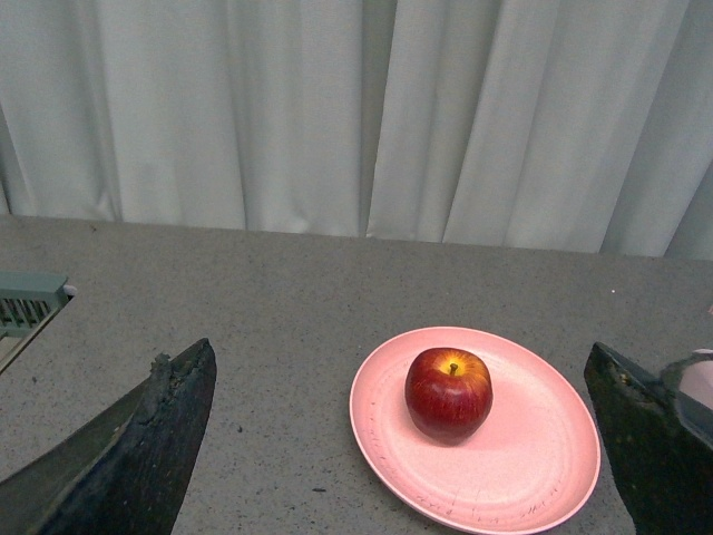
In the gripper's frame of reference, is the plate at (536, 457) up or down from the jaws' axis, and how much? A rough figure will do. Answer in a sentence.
The up/down offset of the plate at (536, 457) from the tool axis, in the gripper frame, is 27 cm down.

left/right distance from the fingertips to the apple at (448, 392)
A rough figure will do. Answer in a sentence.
To line the gripper up with the apple at (448, 392), it needs to move 7 cm right.

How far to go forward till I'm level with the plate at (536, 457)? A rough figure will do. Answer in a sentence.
Along the gripper's pointing direction, the plate at (536, 457) lies ahead of the fingertips by 18 cm.

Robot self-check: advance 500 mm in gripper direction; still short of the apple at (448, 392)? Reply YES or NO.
NO

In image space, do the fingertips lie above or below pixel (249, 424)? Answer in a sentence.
In the 2D image, the fingertips are above pixel (249, 424).

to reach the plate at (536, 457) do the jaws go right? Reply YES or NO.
YES

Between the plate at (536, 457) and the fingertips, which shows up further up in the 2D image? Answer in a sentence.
The fingertips are further up in the 2D image.

